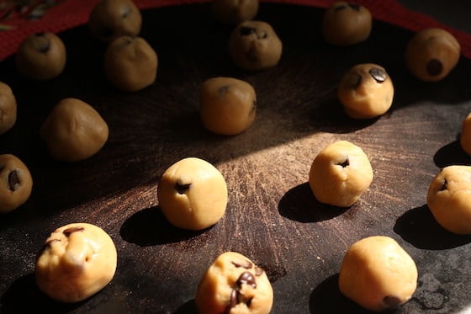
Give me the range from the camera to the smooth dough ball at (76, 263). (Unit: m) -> 0.36 m
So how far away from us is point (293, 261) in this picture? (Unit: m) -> 0.38 m
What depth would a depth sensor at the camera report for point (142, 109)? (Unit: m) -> 0.46 m
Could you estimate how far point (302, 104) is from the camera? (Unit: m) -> 0.46 m
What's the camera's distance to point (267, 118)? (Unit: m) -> 0.45 m
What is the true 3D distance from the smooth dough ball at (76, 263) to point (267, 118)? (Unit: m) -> 0.13 m
